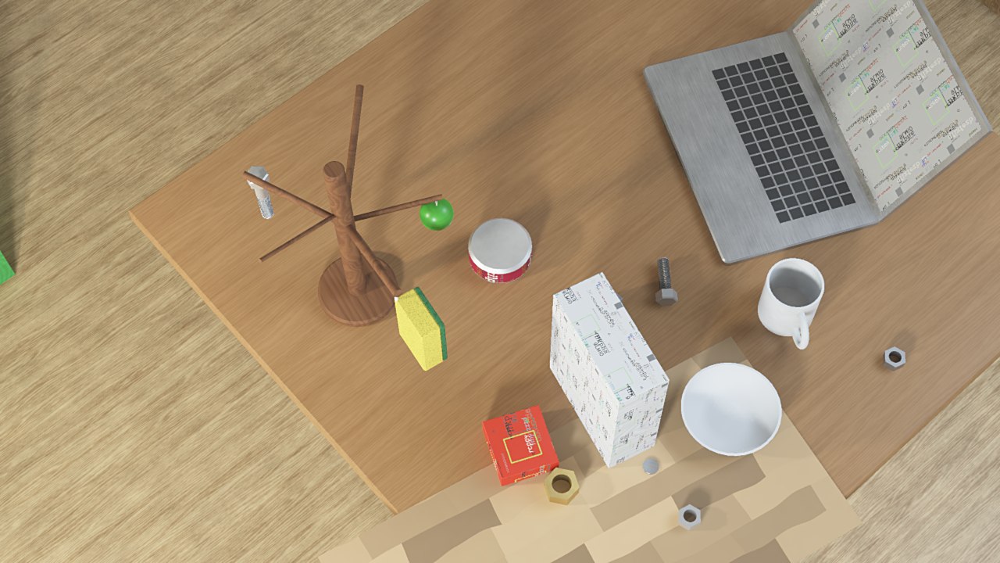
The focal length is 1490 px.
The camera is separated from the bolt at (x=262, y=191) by 1.86 metres.
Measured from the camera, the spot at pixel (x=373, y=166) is 2.08 metres away.
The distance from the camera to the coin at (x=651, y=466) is 1.87 metres.
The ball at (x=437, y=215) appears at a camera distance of 1.84 metres.
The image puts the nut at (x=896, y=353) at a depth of 1.93 metres.
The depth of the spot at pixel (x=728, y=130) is 2.09 metres.
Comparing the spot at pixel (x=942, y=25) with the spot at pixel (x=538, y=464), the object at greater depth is the spot at pixel (x=942, y=25).
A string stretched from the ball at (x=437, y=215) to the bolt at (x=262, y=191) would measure 0.22 metres.
